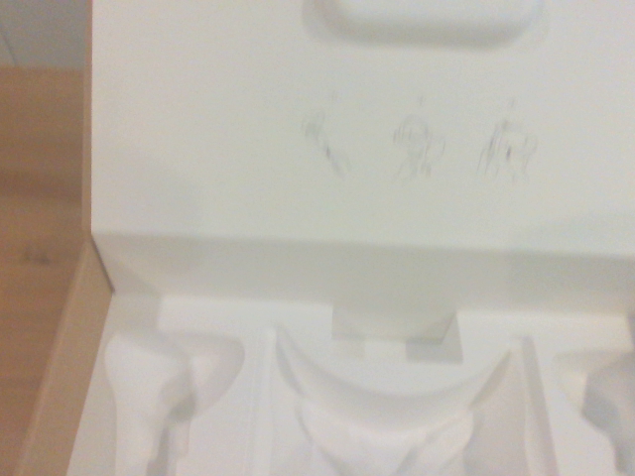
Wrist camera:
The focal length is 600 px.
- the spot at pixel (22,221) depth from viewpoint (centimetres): 59.3
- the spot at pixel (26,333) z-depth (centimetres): 52.2
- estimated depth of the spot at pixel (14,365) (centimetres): 50.4
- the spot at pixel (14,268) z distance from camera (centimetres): 56.0
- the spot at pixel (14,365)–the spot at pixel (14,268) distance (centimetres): 10.1
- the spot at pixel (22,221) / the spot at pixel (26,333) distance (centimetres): 12.9
